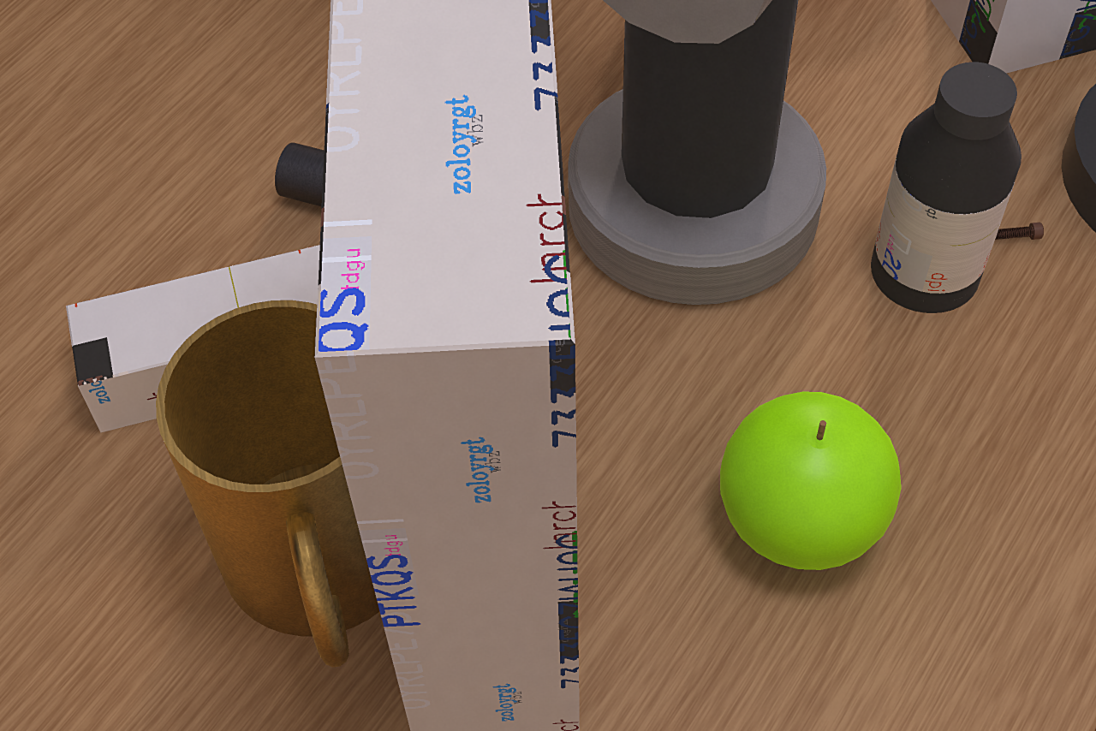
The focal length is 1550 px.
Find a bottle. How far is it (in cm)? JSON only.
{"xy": [948, 192], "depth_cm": 62.7}
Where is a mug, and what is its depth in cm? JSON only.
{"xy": [268, 434], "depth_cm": 62.3}
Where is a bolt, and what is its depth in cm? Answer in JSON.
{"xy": [1020, 232], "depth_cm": 71.1}
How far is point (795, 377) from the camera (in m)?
0.68
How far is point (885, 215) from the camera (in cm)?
67.3
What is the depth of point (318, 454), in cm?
64.6
